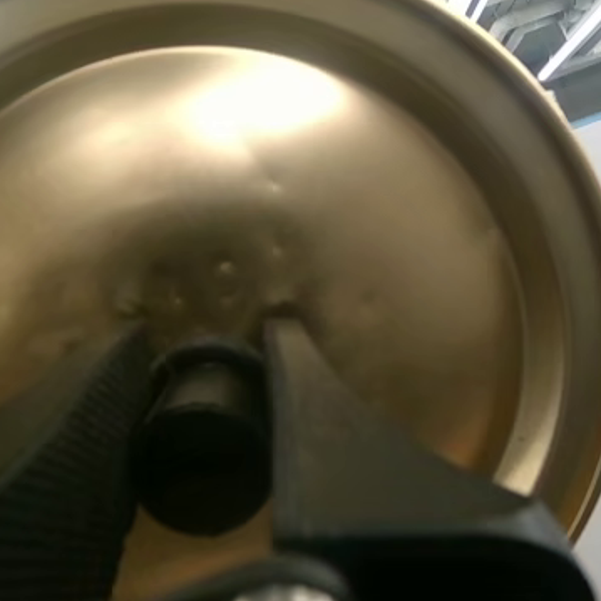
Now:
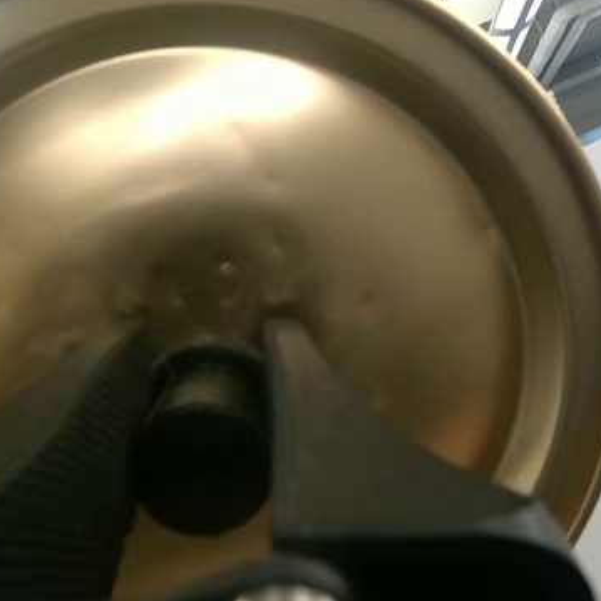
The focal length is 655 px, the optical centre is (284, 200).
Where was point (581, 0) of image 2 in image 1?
[519, 14]
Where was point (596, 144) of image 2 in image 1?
hidden
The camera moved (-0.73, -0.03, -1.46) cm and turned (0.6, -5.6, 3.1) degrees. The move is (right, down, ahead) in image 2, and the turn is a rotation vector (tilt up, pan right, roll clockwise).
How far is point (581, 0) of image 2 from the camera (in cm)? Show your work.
In image 1: (519, 14)
Lens distortion: small
Without the rotation = (519, 14) rotated by (-0.6, 5.6, -3.1) degrees = (582, -1)
Parallax in x = 582 - 581 = 1 px, too small to triangulate
Depth by eye: about 440.7 cm
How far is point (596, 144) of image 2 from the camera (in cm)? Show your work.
In image 1: hidden, so can't triangulate
Depth by eye: about 51.9 cm
